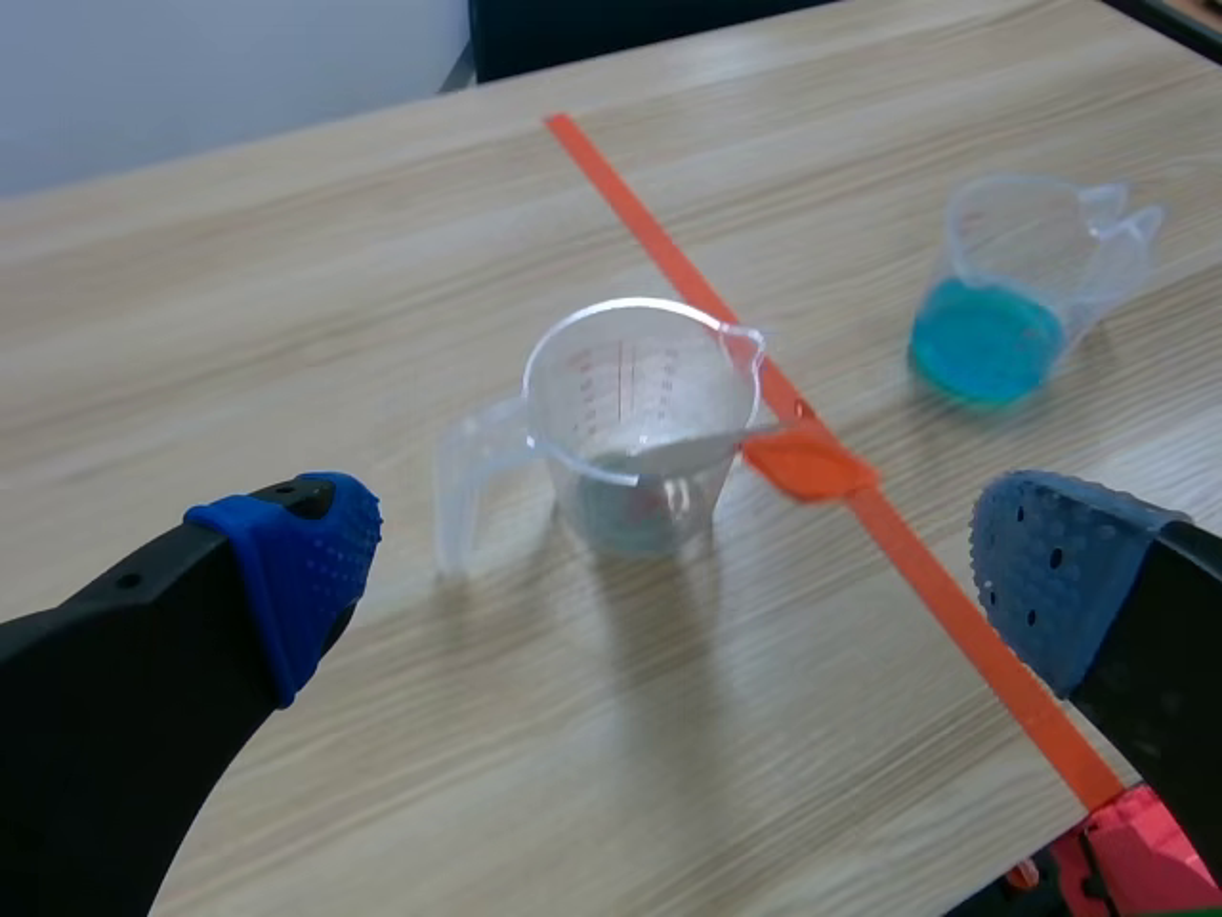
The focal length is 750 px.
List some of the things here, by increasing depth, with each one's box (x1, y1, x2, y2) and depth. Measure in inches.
- red plastic object: [1052, 787, 1222, 917], 10.0 in
- orange tape strip: [546, 115, 1125, 810], 12.3 in
- clear plastic measuring cup: [435, 298, 764, 575], 13.8 in
- measuring cup with blue liquid: [909, 176, 1163, 407], 16.3 in

